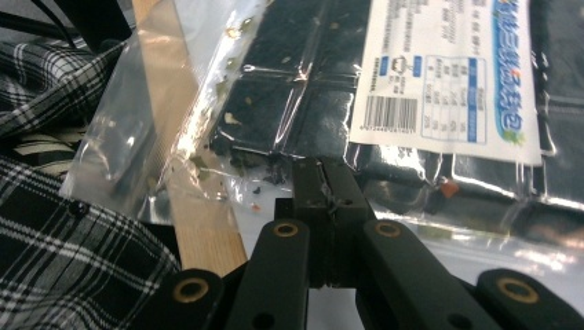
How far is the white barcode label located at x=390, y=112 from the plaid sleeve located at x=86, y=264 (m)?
0.179 meters
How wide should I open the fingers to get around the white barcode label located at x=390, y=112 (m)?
0.019 meters
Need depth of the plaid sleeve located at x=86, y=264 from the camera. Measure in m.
0.166 meters
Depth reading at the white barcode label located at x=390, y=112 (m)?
0.117 meters
